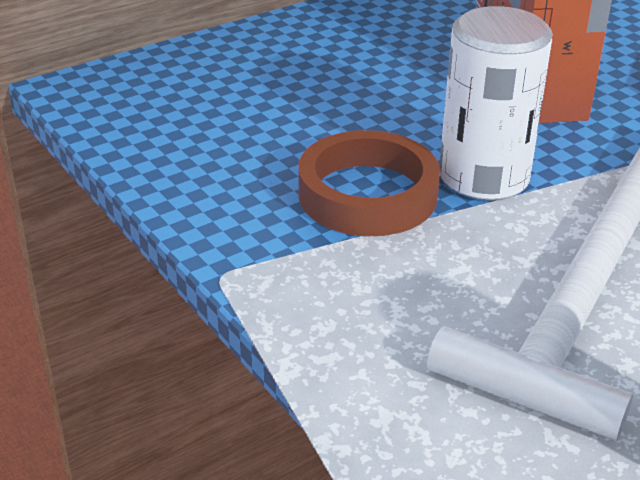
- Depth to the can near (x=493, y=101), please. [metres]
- approximately 0.700 m
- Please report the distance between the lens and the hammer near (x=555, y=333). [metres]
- approximately 0.603 m
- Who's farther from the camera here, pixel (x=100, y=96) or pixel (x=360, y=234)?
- pixel (x=100, y=96)
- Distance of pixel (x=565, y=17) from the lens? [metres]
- approximately 0.788 m
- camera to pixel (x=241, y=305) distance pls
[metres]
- approximately 0.658 m
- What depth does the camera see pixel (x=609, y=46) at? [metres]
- approximately 0.953 m
